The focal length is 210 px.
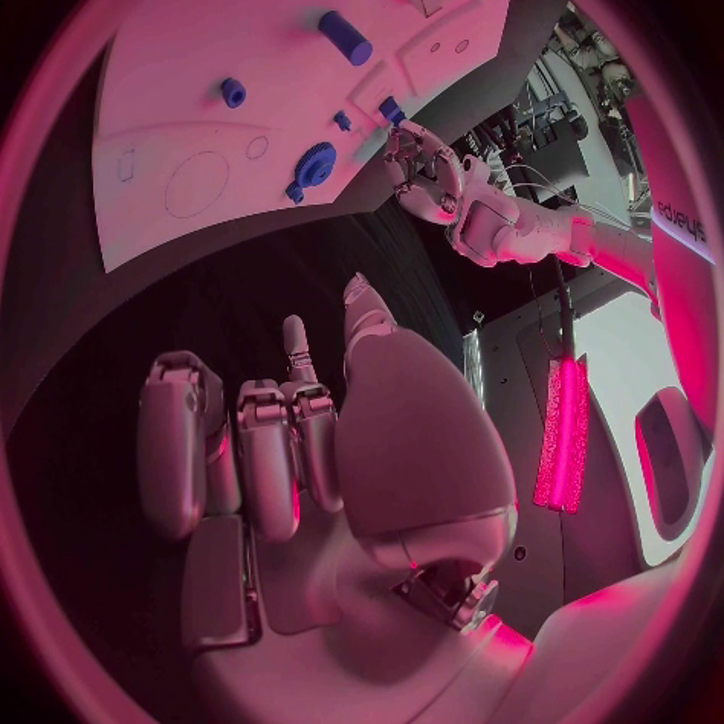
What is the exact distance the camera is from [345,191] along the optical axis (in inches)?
15.23

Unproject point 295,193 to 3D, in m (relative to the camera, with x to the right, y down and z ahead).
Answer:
(-0.088, -0.182, 0.232)

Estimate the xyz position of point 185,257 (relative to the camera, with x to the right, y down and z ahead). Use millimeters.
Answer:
(-213, -102, 180)

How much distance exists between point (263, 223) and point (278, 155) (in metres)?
0.123

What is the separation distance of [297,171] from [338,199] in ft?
0.709

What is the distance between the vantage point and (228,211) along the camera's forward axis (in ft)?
0.584

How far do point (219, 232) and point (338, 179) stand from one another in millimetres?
216

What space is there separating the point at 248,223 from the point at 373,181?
1.097 ft

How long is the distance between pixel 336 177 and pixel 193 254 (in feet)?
0.816

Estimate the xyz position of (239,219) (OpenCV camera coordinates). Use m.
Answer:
(-0.158, -0.149, 0.212)

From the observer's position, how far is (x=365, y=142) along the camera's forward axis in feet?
0.820

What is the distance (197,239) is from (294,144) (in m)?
0.140

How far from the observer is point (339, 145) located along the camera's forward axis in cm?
22.1

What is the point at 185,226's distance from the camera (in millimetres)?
140

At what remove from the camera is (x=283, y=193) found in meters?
0.233

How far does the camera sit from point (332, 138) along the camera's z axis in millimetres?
197

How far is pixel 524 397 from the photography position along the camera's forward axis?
4.643 feet

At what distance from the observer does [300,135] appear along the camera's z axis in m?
0.159
